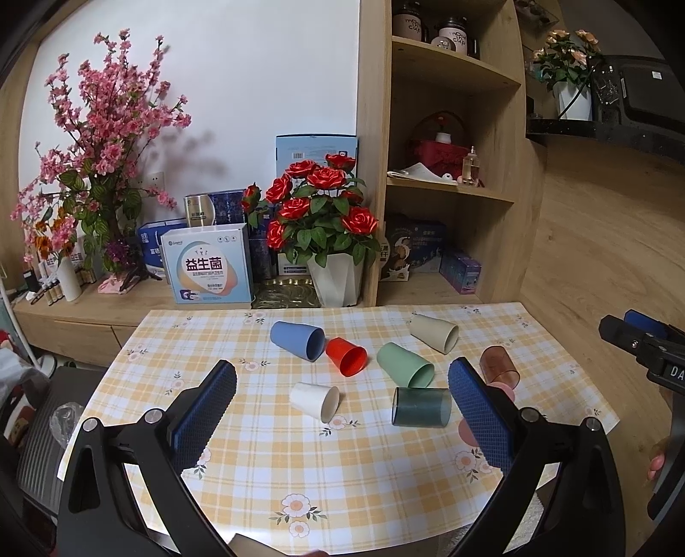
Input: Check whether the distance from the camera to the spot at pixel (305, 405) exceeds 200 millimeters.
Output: Yep.
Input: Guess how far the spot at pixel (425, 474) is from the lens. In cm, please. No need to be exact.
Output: 31
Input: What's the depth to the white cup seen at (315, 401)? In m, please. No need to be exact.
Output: 0.38
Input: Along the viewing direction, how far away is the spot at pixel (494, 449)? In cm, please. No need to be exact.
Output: 6
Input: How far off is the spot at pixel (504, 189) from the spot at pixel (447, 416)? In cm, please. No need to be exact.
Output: 67
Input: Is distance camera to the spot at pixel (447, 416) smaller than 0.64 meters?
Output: Yep.
